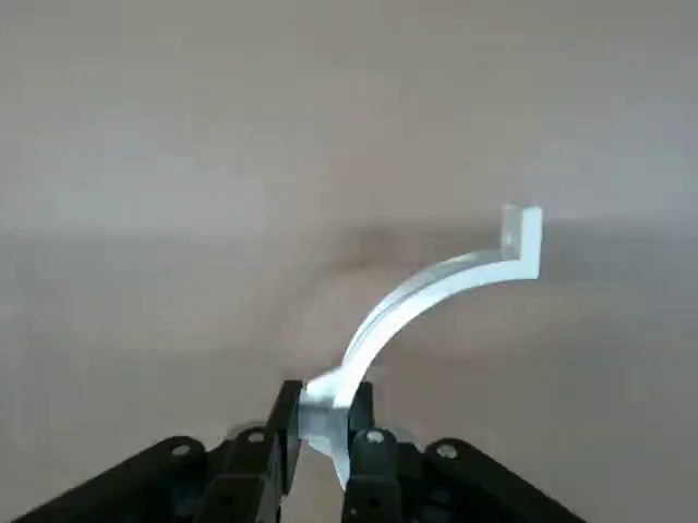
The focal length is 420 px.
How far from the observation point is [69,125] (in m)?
0.22

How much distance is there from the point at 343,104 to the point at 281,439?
16.8 cm

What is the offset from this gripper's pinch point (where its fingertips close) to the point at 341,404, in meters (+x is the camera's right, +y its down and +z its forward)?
(0.005, -0.008, -0.024)

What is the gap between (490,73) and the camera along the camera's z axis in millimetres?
216

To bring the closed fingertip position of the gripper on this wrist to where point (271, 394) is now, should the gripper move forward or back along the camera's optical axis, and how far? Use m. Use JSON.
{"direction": "forward", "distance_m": 0.077}

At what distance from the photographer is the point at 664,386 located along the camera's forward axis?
0.745 feet

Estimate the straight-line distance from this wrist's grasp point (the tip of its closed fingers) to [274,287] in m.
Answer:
0.09

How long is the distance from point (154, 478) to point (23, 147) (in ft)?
0.71

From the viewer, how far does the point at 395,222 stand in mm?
223

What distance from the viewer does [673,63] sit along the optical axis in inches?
8.38

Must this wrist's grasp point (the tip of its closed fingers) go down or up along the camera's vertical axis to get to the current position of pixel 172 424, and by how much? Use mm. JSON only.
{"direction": "down", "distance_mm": 38}

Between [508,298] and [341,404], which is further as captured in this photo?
[508,298]

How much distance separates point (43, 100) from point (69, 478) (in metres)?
0.21

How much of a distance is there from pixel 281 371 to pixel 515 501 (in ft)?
0.54

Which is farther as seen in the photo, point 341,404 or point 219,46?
point 219,46

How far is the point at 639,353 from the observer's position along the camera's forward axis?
226 millimetres

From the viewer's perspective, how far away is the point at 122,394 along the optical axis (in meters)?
0.23

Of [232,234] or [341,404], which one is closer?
[341,404]

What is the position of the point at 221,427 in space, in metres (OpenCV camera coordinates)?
(-0.072, 0.090, 0.235)

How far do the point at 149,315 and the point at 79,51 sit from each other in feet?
0.47

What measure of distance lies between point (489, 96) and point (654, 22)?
8.9 cm

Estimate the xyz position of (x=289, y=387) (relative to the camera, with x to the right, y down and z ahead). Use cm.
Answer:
(-2.1, 4.0, 14.3)

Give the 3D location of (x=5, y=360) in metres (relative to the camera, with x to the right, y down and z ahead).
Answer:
(-0.193, 0.052, 0.235)

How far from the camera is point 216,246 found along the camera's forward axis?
22.7cm

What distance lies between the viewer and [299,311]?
22.9 cm
